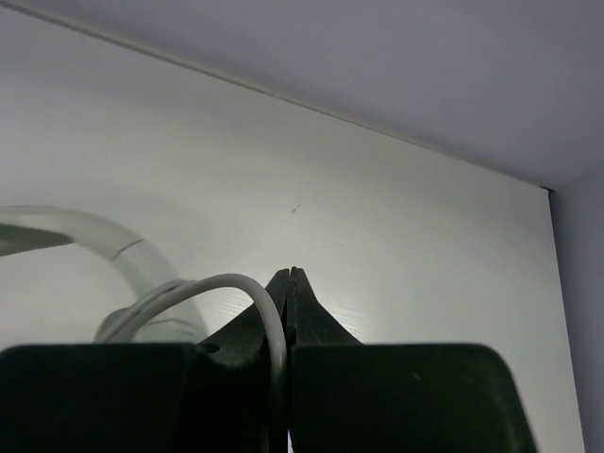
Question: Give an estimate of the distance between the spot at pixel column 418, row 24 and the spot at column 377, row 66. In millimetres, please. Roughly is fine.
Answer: 81 mm

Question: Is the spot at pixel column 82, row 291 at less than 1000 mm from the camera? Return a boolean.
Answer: true

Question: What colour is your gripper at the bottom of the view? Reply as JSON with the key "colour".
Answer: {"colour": "black"}

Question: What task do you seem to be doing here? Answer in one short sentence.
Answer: The task isn't clear from this view.

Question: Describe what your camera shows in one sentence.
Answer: Your gripper is at the bottom with a thin cable arching in front of it, facing a plain pale surface with a rounded, curved object at the left.

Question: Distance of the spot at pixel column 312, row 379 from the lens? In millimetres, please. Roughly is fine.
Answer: 32 mm

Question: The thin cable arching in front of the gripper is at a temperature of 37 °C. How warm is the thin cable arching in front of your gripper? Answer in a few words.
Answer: 37 °C

